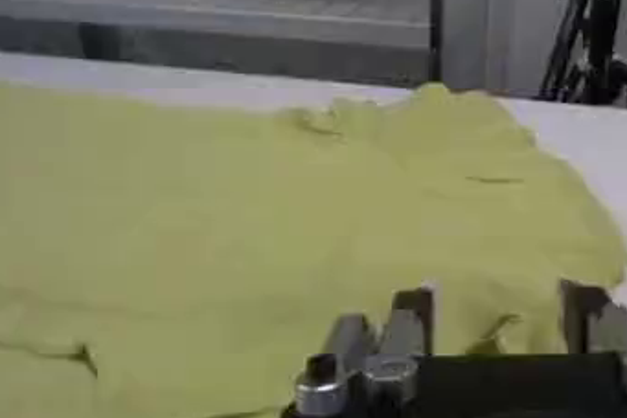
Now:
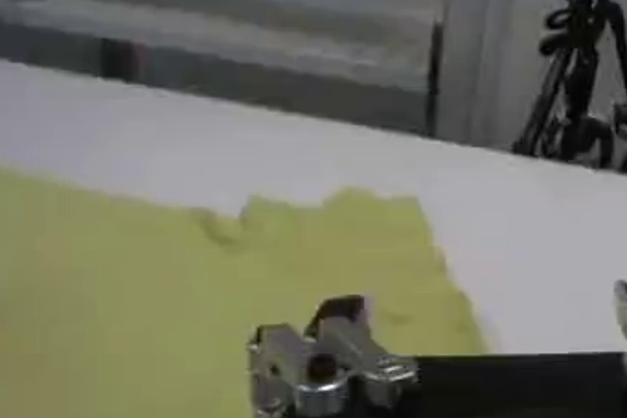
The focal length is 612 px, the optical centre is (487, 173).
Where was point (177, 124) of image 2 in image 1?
[129, 100]
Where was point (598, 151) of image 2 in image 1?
[625, 99]
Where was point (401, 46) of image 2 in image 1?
[398, 4]
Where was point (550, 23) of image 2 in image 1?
out of view
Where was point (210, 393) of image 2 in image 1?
out of view
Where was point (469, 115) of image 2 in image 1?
[480, 72]
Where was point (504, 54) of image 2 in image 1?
[513, 4]
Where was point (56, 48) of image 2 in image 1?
[32, 42]
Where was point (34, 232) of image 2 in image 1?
out of view
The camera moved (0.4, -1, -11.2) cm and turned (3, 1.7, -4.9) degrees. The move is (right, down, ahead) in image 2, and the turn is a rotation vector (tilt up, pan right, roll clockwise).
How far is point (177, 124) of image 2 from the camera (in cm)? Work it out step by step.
In image 1: (129, 100)
Lens distortion: small
Corrected for the turn = (129, 100) rotated by (-3, -1.7, 4.9) degrees = (113, 100)
Disparity in x = 113 - 177 = -64 px
Pixels from centre = 113 - 487 = -374 px
Depth = (focal length × move right - pixels from centre × move ahead) / disparity = (612 × 0.4 - (-374) × (-11.2)) / (-64) = (244.8 - 4188.8) / (-64) = -3944 / (-64) = 61.6 cm
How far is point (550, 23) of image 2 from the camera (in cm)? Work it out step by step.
In image 1: out of view, so can't triangulate
Depth by eye ≈ 132.6 cm
